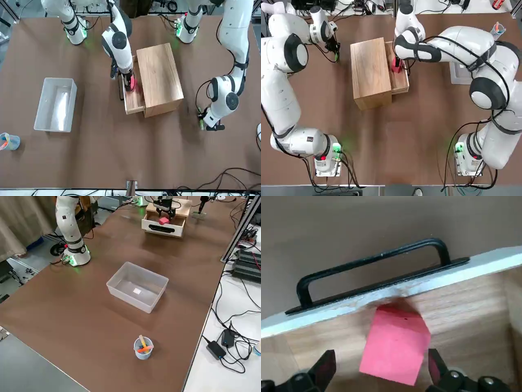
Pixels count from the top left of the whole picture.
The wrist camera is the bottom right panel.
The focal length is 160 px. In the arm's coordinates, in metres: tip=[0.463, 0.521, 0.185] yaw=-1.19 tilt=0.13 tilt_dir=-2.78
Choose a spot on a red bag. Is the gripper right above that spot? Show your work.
Red bag: at (395, 349)
Spot straight below the gripper: (383, 350)
Offset right in the picture ≈ 0.013 m
Offset up in the picture ≈ 0.002 m
Picture right, in the arm's axes = (cos(yaw), sin(yaw)) = (cos(-1.19), sin(-1.19)) = (0.372, -0.928)
Picture up, in the arm's axes = (-sin(yaw), cos(yaw)) = (0.928, 0.372)
Move = offset right × picture right + offset up × picture up = 0.013 × (0.372, -0.928) + 0.002 × (0.928, 0.372) = (0.007, -0.011) m
New position = tip + move = (0.463, 0.521) + (0.007, -0.011) = (0.470, 0.510) m
Length of the move = √(0.007² + (-0.011)²) = 0.013 m
Lined up (within 0.02 m)? 0.013 < 0.02, so yes
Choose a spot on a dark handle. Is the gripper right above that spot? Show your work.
Dark handle: at (370, 260)
Spot straight below the gripper: (383, 350)
Offset right in the picture ≈ -0.013 m
Offset up in the picture ≈ 0.086 m
Picture right, in the arm's axes = (cos(yaw), sin(yaw)) = (cos(-1.19), sin(-1.19)) = (0.372, -0.928)
Picture up, in the arm's axes = (-sin(yaw), cos(yaw)) = (0.928, 0.372)
Move = offset right × picture right + offset up × picture up = -0.013 × (0.372, -0.928) + 0.086 × (0.928, 0.372) = (0.075, 0.044) m
New position = tip + move = (0.463, 0.521) + (0.075, 0.044) = (0.538, 0.565) m
Length of the move = √(0.075² + 0.044²) = 0.087 m
Lined up (within 0.02 m)? 0.087 ≥ 0.02, so no
